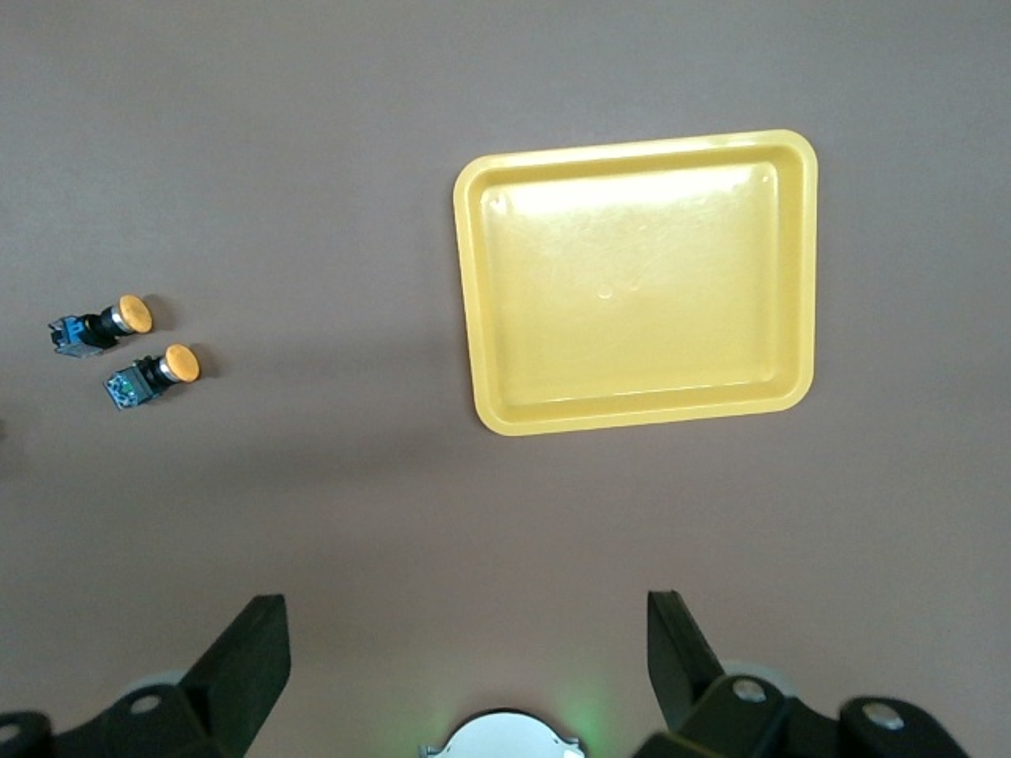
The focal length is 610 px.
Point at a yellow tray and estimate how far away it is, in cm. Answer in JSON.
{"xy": [632, 150], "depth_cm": 55.4}
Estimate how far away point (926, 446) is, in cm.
63.8
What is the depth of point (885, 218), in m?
0.584
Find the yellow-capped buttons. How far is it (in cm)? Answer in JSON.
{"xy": [155, 376], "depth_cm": 58.4}
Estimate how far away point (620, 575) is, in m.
0.669
